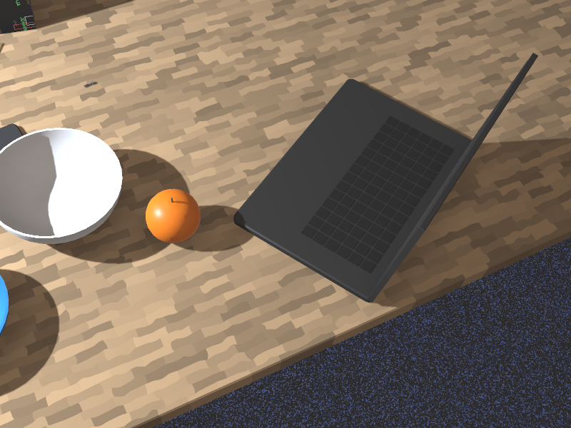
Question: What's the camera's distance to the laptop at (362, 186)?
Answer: 112.0 centimeters.

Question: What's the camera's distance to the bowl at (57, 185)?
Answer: 109.1 centimeters.

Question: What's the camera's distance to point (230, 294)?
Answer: 102.2 centimeters.

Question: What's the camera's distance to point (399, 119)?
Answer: 119.8 centimeters.

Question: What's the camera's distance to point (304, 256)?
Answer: 104.9 centimeters.

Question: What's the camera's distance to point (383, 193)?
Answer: 111.6 centimeters.

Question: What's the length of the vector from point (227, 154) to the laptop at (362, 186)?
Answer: 20.7 centimeters.

